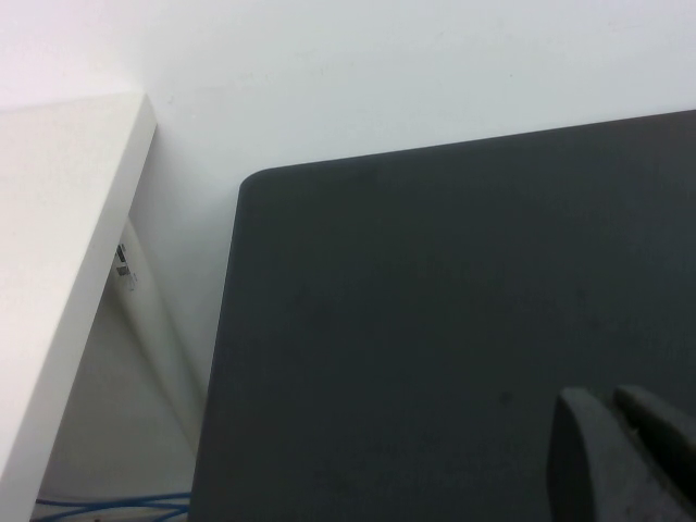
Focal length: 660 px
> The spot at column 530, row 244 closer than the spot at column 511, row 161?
Yes.
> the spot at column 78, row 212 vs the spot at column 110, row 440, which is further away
spot at column 110, row 440
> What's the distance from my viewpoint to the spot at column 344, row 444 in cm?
39.3
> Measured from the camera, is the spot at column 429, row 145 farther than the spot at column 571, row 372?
Yes.
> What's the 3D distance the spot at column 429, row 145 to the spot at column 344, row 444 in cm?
33.9
